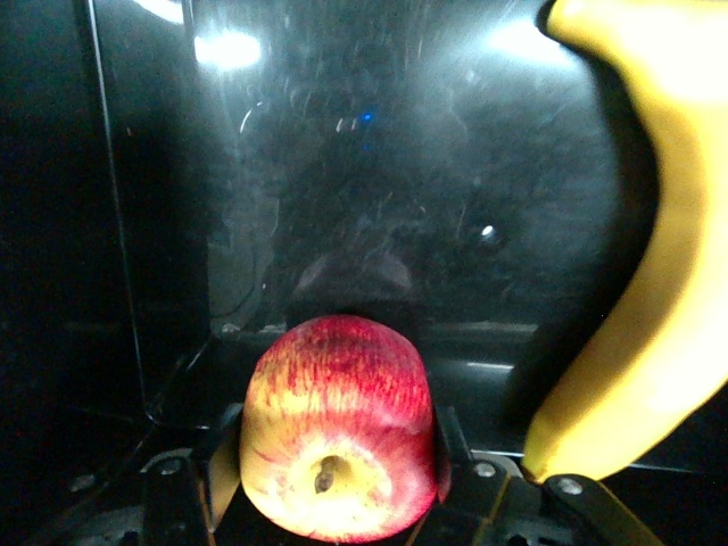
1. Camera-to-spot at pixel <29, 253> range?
It's 0.140 metres away.
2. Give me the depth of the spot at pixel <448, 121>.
I'd say 0.161 metres.
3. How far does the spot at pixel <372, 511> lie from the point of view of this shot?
It's about 0.135 metres away.
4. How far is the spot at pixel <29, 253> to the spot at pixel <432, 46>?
0.150 metres
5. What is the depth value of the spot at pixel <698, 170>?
I'd say 0.136 metres.
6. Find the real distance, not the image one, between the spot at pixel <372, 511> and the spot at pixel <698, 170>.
Just about 0.146 metres.
